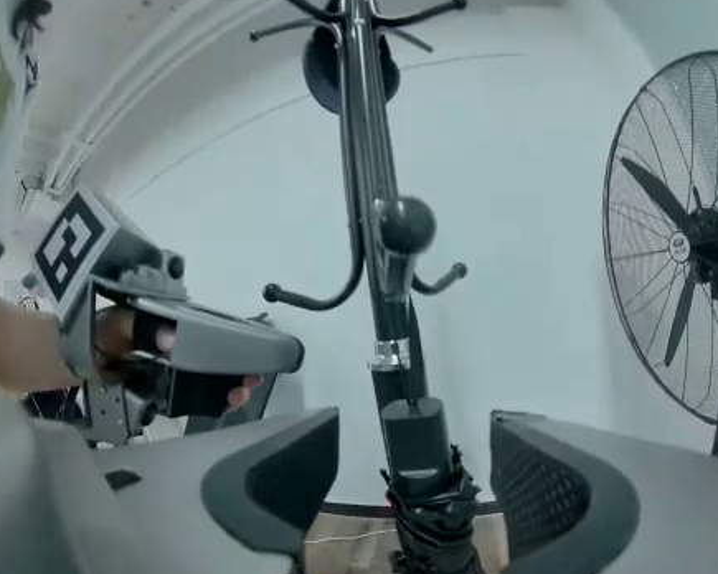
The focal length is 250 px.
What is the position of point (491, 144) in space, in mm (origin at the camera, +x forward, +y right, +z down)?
(881, 540, -625)

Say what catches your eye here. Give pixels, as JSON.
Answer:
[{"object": "folded black umbrella", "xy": [436, 548]}]

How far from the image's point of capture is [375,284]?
0.212 meters

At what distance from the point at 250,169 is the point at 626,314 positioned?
1839mm

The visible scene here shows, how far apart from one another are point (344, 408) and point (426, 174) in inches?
41.47

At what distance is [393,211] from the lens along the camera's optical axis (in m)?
0.093

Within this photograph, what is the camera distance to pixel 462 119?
92.9 cm

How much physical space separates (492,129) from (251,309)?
4.607 ft

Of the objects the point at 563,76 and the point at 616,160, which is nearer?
the point at 616,160

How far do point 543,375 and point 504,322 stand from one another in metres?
0.274

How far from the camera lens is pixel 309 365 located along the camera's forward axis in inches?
42.22

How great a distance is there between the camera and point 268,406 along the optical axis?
1.135m

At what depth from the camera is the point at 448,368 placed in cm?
90.1

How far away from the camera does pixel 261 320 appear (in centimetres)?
115.6

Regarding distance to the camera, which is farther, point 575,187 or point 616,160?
point 575,187

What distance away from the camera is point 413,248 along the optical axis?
0.101 m

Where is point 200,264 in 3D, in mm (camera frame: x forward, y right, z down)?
(1399, -935, -129)

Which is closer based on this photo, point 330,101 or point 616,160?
point 330,101
